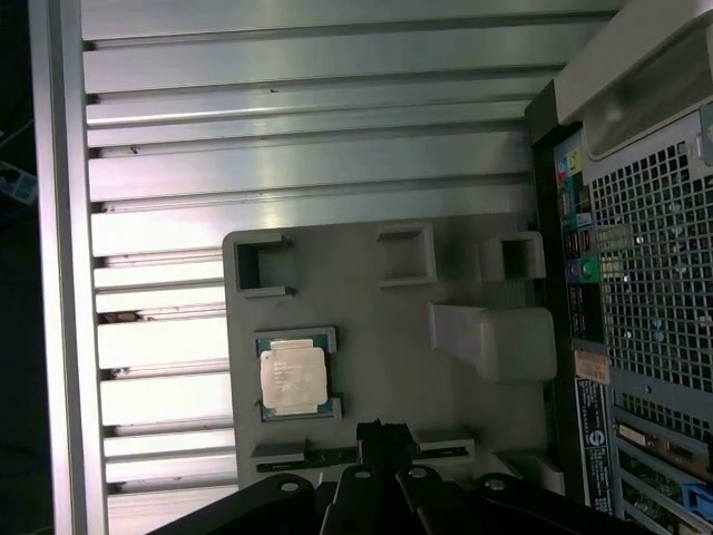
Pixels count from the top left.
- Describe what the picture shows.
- A black gripper reaches over a grey fixture holding a silver-topped chip on a grooved metal surface, with an open-looking computer case on the right.
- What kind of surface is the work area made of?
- It is a silver metal surface with long parallel grooves.
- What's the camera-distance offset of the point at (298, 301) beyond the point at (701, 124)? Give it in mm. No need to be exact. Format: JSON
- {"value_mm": 128}
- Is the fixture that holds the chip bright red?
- No, it's grey.
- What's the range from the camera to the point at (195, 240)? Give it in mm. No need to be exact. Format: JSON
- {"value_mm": 313}
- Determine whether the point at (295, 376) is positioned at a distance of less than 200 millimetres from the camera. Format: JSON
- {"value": false}
